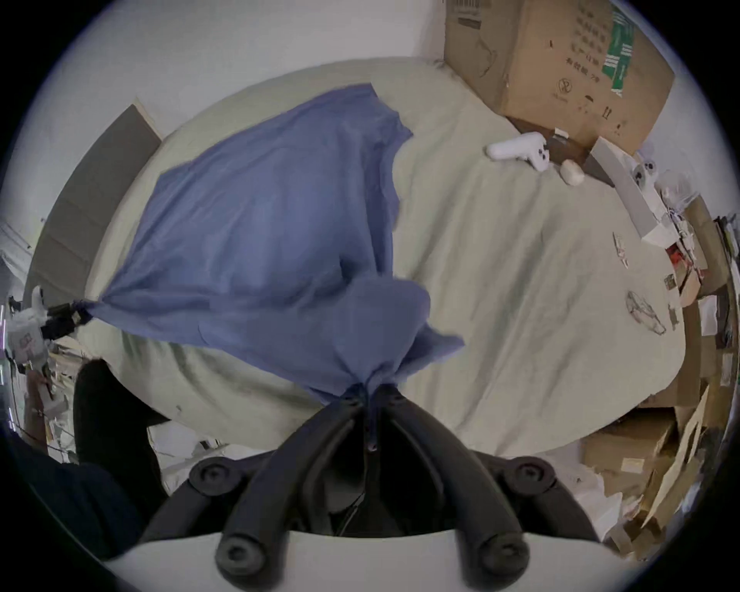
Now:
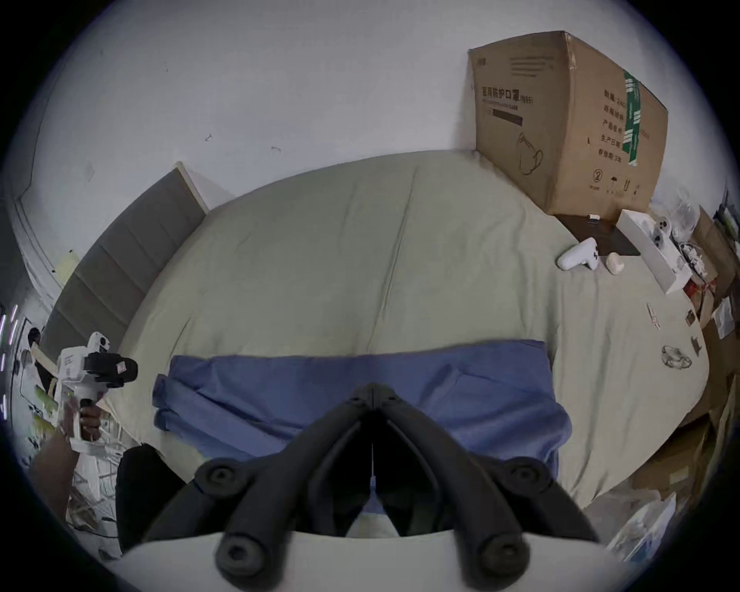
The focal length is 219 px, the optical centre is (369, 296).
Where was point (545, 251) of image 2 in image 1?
[474, 138]
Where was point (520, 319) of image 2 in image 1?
[409, 186]
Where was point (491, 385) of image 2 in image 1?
[346, 251]
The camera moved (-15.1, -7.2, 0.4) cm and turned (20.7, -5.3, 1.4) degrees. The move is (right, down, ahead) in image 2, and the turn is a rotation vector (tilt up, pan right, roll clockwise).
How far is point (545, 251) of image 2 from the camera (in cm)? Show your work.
Match in image 1: (474, 138)
Lens distortion: too large to triangulate
Estimated depth ~ 34.4 cm
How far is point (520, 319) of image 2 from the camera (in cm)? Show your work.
Match in image 1: (409, 186)
Lens distortion: too large to triangulate
Estimated depth ~ 27.5 cm
